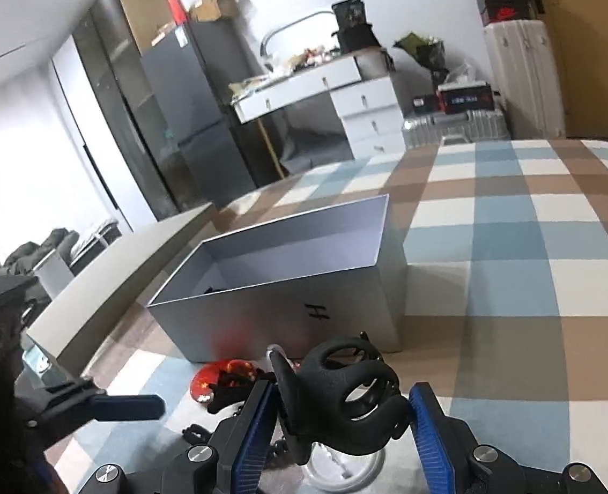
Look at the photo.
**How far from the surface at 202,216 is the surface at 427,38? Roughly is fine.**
Roughly 66 inches in a straight line.

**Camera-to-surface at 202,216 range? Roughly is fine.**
Depth: 21 inches.

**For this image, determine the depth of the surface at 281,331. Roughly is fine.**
8 inches or so.

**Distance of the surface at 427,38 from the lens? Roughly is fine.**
The depth is 58 inches.

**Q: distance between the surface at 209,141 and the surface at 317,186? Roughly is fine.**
Approximately 71 inches.

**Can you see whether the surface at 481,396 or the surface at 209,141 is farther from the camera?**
The surface at 209,141 is more distant.

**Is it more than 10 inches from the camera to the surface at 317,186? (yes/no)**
Yes

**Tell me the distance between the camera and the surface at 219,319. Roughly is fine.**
About 9 inches from the camera.

